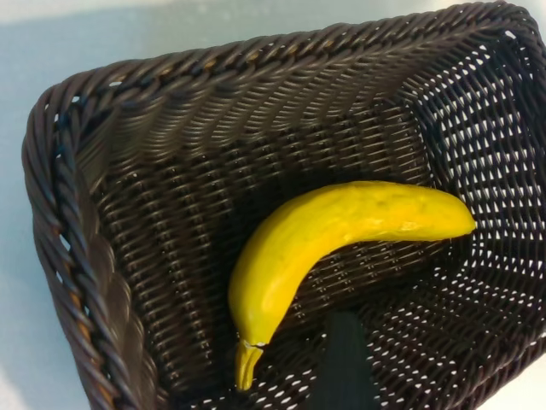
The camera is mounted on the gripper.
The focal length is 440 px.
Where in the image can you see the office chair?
I can't answer that: there isn't an office chair in the photo.

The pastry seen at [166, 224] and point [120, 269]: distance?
This image doesn't seem to have a pastry in it.

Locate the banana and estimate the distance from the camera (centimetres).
[333, 231], 27.3cm

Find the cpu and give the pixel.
I can't tell, because I don't see any cpu.

